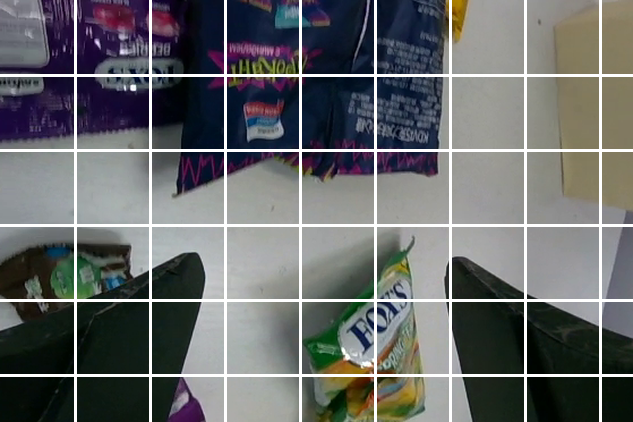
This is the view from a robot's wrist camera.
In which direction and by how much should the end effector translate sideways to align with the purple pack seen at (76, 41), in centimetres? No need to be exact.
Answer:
left: 11 cm
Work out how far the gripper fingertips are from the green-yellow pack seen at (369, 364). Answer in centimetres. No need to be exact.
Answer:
18 cm
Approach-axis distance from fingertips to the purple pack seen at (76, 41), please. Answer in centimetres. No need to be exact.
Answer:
9 cm
